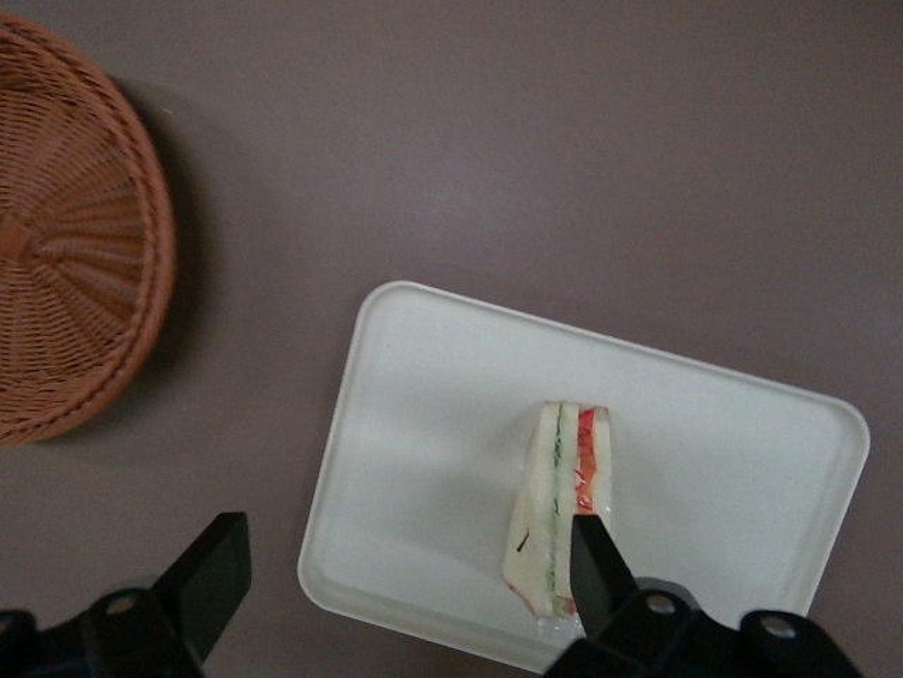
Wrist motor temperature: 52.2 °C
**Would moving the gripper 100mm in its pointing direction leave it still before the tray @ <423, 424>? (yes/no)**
yes

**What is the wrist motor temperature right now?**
The wrist motor temperature is 52.2 °C.

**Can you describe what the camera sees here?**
A white rectangular tray holding a wrapped sandwich sits on a plain brownish-grey surface. Part of a round, reddish-brown woven basket is visible at the left edge. Two black gripper fingers reach in from the bottom, one of them overlapping the view of the sandwich.

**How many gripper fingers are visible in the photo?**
Two gripper fingers are visible.

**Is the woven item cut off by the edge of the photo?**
Yes, it runs past the left edge of the photo.

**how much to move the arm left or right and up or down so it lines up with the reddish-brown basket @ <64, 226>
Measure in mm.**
left: 277 and up: 100

